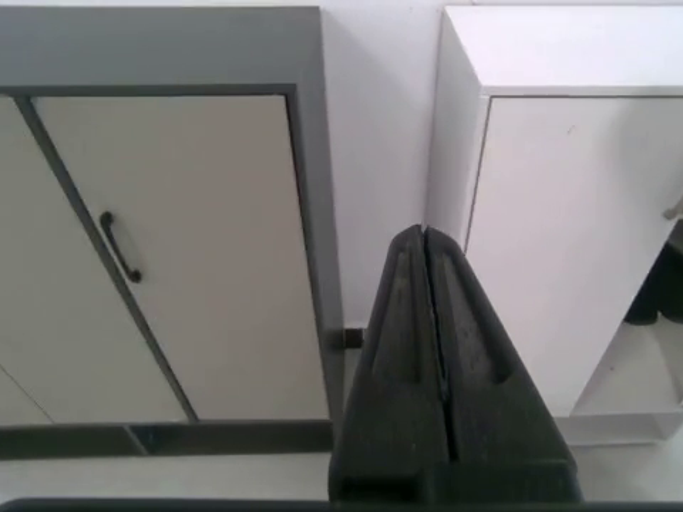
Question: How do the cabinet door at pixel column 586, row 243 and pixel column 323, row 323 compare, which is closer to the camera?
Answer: cabinet door at pixel column 586, row 243

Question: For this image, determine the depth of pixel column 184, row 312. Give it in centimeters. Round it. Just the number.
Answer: 67

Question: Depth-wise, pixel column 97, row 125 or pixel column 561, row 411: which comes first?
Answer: pixel column 97, row 125

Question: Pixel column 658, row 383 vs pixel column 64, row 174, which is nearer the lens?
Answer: pixel column 64, row 174

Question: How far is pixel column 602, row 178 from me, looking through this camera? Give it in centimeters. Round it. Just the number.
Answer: 48

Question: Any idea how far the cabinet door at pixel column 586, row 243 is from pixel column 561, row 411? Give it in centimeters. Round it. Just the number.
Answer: 44

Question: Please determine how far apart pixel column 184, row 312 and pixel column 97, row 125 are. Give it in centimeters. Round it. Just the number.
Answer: 28

